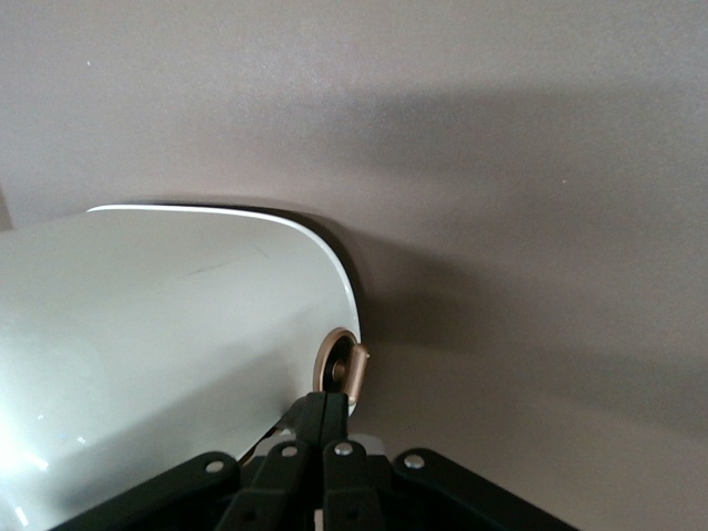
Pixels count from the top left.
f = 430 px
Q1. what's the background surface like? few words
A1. plain, smooth greyish-beige surface

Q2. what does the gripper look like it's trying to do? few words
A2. grasp or push a copper-coloured knob or lever

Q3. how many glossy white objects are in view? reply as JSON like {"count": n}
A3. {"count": 1}

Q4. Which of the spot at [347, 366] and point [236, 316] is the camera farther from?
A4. The spot at [347, 366]

